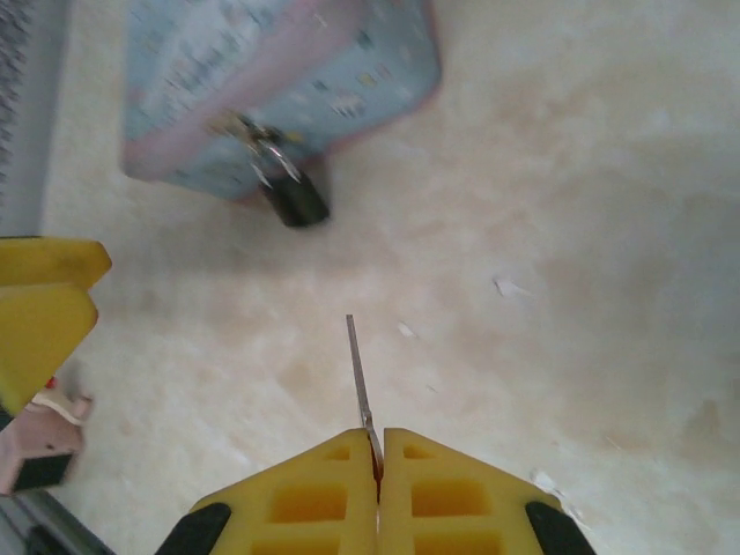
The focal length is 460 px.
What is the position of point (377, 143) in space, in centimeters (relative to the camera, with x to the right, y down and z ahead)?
(0.4, -7.2, 23.5)

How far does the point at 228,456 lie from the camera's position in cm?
28.4

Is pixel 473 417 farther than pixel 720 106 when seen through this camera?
Yes

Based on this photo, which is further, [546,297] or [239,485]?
[546,297]

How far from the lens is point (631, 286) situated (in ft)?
0.501

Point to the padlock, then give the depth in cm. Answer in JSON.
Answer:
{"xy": [295, 197], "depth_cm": 23.7}

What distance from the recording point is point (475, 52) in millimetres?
203

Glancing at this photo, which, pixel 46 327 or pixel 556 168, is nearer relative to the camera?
pixel 46 327

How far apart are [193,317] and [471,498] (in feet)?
0.978

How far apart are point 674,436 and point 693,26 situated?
0.441 ft

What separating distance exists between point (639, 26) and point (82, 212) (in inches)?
21.69

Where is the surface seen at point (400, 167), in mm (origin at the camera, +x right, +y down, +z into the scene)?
(15, -57, 224)

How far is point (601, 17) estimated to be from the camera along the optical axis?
0.170 metres

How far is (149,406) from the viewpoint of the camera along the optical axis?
1.172ft

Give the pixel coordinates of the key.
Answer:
[360,376]

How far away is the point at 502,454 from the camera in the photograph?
17.4cm

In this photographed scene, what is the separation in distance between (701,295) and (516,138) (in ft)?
0.293

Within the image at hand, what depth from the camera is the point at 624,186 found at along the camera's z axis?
15.8 cm

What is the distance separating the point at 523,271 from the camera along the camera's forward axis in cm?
17.8
